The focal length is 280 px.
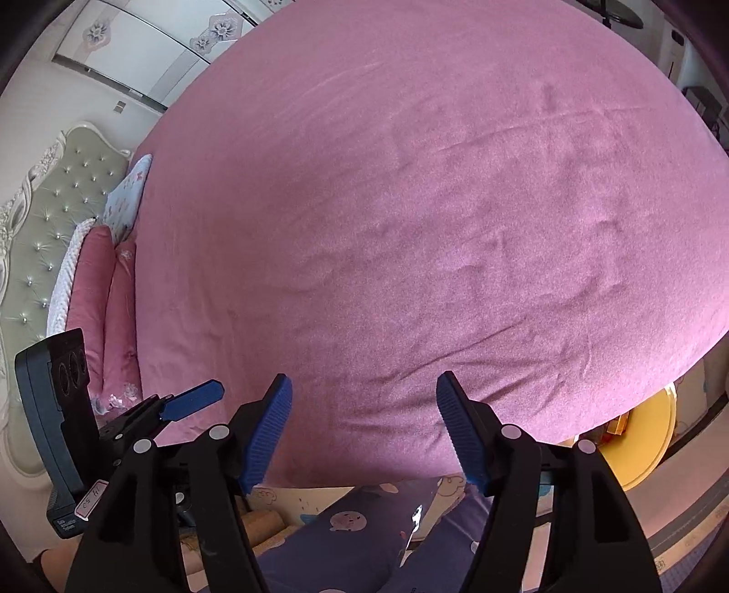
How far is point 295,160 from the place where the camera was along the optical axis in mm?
445

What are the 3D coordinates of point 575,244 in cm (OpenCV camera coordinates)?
(23.1, -6.7, 23.5)

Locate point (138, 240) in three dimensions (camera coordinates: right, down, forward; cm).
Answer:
(-89.0, -26.0, 81.8)

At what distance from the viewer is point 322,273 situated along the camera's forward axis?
384 millimetres

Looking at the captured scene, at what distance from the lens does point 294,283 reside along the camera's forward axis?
0.405 metres

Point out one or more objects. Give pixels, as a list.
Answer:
- yellow stool (647, 438)

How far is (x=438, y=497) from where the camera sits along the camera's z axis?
71.1 cm

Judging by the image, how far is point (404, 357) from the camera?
312 millimetres

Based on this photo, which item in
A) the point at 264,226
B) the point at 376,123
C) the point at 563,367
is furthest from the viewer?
the point at 264,226

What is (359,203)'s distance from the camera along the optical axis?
371mm

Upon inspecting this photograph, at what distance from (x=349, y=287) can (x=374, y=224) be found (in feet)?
0.292

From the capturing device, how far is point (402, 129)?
13.97 inches

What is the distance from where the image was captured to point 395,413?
29.6 centimetres

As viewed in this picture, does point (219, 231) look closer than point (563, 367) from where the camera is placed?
No

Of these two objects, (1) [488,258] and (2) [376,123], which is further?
(2) [376,123]

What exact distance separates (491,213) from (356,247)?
17.9cm

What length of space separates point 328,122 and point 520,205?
14.33 inches

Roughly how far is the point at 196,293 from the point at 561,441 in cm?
70.3
